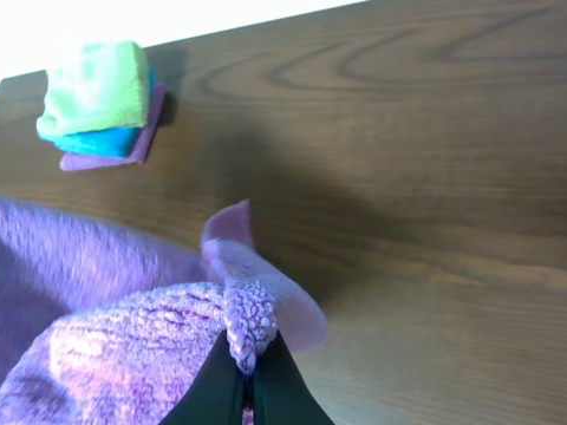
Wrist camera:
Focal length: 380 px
what's the real distance pixel (116,143) to pixel (108,69)
Measure in cm. Just the number.
Answer:
11
Who's closer to the camera, pixel (555,185) or pixel (108,69)?
Answer:
pixel (555,185)
Compute the depth of pixel (431,63) in camera coordinates. Measure in cm. Just the number.
Answer:
42
What is the Euclidean distance between pixel (555,185) and pixel (488,190)? Measure in cm. Just the number.
Answer:
5
